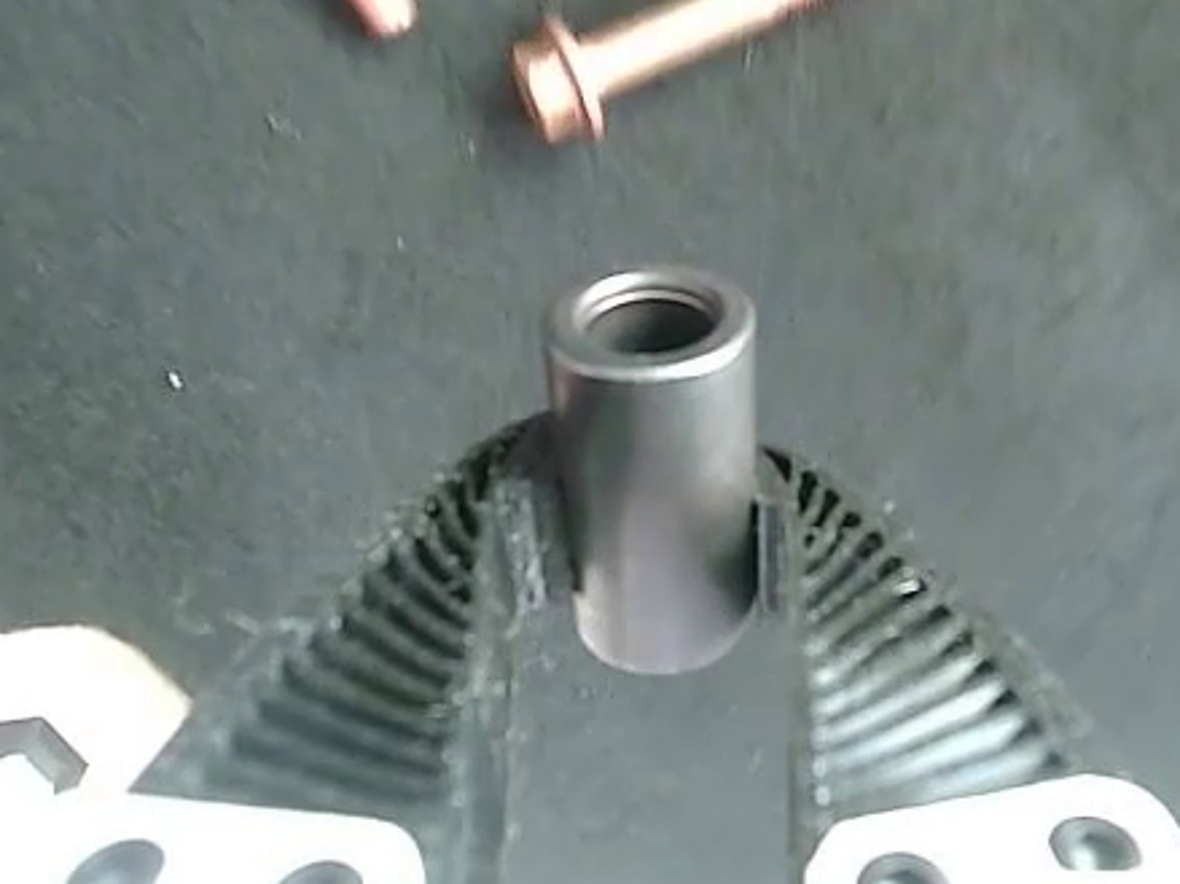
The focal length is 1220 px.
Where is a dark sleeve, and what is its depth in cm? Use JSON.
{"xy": [651, 425], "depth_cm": 10.6}
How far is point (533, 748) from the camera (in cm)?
24.1
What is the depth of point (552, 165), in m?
0.224
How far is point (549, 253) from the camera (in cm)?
22.7
